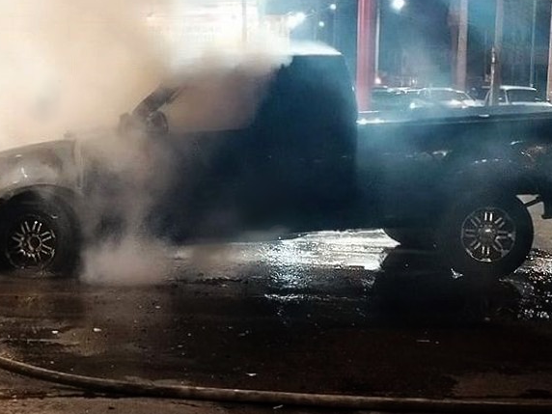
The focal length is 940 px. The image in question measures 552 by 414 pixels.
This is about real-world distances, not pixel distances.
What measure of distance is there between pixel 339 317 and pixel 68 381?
2.36 meters

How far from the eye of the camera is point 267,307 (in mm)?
6847

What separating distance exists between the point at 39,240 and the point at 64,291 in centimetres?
64

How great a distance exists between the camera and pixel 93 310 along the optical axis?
649 centimetres

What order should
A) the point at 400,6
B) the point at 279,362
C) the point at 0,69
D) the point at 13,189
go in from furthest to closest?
1. the point at 400,6
2. the point at 0,69
3. the point at 13,189
4. the point at 279,362

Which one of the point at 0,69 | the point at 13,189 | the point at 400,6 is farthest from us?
the point at 400,6

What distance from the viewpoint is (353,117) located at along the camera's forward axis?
7.87 metres

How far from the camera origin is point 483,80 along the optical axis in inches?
2361

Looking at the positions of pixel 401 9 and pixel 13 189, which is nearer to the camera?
pixel 13 189

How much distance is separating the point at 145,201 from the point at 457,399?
10.8 ft

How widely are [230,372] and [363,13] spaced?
9.06 metres

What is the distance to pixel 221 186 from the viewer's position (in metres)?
7.55

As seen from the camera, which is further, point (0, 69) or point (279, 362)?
point (0, 69)

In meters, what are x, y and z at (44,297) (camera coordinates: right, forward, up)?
(-1.69, 6.76, -0.67)

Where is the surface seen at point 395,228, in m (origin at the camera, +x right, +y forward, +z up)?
(1.01, 8.21, -0.18)

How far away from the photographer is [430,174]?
8.07 m

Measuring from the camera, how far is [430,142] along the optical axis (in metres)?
8.05

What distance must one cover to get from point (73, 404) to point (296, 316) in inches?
90.9

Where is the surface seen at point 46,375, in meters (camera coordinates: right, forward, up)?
(-1.19, 4.83, -0.88)

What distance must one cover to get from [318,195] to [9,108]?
3.44 metres

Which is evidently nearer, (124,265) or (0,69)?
(124,265)

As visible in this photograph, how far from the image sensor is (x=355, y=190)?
791 cm

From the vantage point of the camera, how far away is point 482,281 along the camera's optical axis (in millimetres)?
7996
